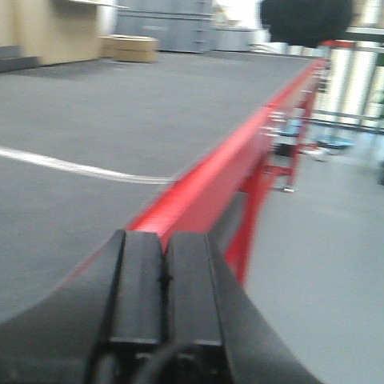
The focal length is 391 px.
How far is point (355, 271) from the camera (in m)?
1.997
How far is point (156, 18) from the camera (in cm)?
239.2
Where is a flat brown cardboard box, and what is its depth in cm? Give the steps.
Position in the image: (128, 49)
Edge pixels: (114, 47), (156, 50)
Apparent size = sqrt((156 - 114)**2 + (50 - 47)**2) = 42 px
Physical size ~ 19.6 cm
Distance from the camera = focal length * physical size / apparent size = 391 * 19.6 / 42 = 182.5 cm
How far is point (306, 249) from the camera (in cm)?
217.2
